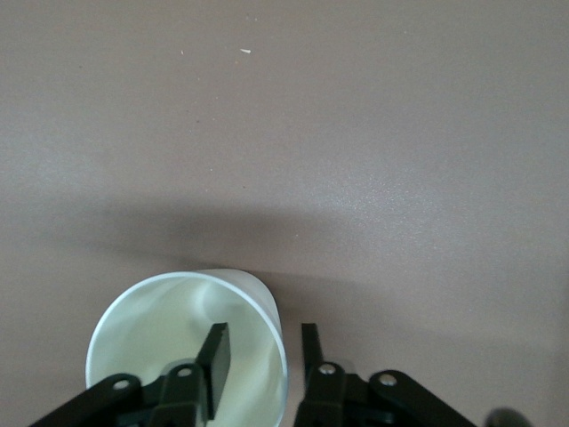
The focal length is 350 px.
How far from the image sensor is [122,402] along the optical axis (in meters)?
0.10

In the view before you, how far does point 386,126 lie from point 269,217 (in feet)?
0.28

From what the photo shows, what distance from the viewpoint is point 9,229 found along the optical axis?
0.21m

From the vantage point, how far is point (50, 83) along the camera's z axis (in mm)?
207

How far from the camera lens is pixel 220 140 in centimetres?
20.2

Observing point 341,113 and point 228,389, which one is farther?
point 341,113

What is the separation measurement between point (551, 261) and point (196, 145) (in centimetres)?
21.3

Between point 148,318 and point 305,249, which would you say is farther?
point 305,249

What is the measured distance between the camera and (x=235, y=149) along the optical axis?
20.1cm

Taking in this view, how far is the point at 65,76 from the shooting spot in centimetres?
20.7

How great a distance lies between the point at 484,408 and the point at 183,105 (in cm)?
24.5

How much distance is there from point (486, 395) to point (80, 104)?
0.955 ft

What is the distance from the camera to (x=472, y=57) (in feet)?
0.64

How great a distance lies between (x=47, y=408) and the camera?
0.665 ft

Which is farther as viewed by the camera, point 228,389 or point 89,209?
point 89,209

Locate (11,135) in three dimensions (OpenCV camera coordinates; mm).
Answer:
(-168, -48, 208)

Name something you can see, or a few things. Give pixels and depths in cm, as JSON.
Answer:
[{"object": "cup", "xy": [187, 343], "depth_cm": 18.4}]

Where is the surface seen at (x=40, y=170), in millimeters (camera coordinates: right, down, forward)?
(-149, -27, 206)
